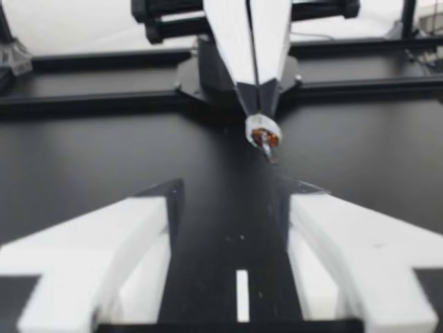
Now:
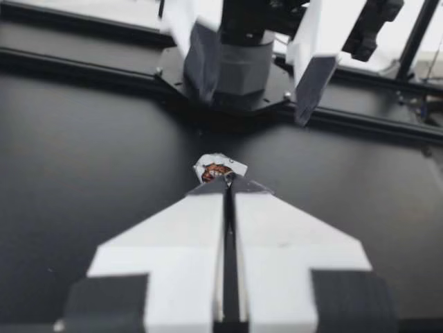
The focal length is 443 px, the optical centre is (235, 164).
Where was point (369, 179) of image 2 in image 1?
[392, 136]
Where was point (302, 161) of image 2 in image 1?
[325, 134]
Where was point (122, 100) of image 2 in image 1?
[151, 119]
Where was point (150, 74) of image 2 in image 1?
[171, 90]
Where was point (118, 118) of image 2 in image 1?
[151, 135]
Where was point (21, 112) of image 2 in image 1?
[68, 149]
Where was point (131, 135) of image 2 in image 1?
[166, 147]
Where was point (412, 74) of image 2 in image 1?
[416, 30]
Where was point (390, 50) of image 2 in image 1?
[389, 12]
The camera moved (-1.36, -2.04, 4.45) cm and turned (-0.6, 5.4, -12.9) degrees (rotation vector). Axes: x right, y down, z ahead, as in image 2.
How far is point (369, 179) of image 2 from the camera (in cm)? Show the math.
Same point in image 1: (392, 136)
Lens distortion: small
Corrected for the turn = (392, 136) rotated by (0.6, -5.4, 12.9) degrees = (349, 162)
Disparity in x = 349 − 369 = -20 px
Pixels from centre = 349 − 235 = 114 px
Depth = (focal length × move right − pixels from centre × move ahead) ÷ disparity = (443 × (-1.36) − 114 × 4.45) ÷ (-20) = (-602.48 − 507.3) ÷ (-20) = -1109.78 ÷ (-20) = 55.5 cm
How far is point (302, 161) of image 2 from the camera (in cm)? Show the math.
Same point in image 1: (325, 134)
Lens distortion: small
Corrected for the turn = (325, 134) rotated by (0.6, -5.4, 12.9) degrees = (287, 146)
Disparity in x = 287 − 302 = -15 px
Pixels from centre = 287 − 235 = 52 px
Depth = (focal length × move right − pixels from centre × move ahead) ÷ disparity = (443 × (-1.36) − 52 × 4.45) ÷ (-15) = (-602.48 − 231.4) ÷ (-15) = -833.88 ÷ (-15) = 55.6 cm
